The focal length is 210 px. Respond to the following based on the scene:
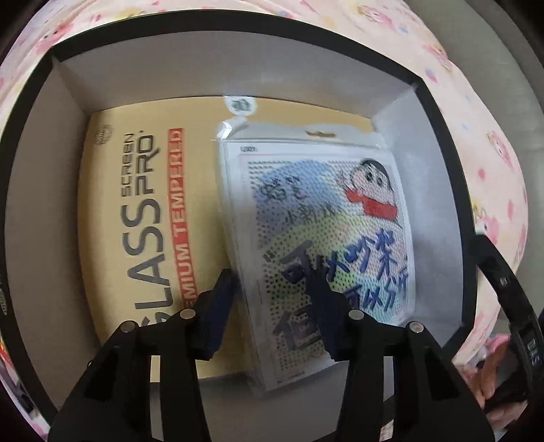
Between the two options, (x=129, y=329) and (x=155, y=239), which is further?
(x=155, y=239)

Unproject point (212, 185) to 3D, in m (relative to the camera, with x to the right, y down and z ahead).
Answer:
(-0.035, -0.024, 0.123)

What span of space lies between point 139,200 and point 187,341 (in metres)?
0.086

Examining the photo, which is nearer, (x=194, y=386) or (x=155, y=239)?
(x=194, y=386)

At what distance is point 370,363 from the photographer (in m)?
0.049

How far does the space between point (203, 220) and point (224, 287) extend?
0.042m

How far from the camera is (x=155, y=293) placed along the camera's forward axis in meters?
0.106

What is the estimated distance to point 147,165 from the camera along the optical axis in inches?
4.32

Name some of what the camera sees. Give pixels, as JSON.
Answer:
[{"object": "clear-wrapped cartoon pack", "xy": [326, 231]}, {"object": "black box", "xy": [438, 142]}]

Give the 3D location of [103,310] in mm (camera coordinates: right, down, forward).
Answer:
(-105, 55, 92)

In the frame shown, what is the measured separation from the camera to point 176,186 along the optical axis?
116 mm

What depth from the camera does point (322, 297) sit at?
9.3 centimetres

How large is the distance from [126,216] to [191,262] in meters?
0.049

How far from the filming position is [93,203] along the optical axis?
96 millimetres

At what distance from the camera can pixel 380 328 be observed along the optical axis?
0.214ft

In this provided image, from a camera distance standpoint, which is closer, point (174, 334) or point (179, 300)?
point (174, 334)

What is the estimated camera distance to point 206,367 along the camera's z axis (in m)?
0.109
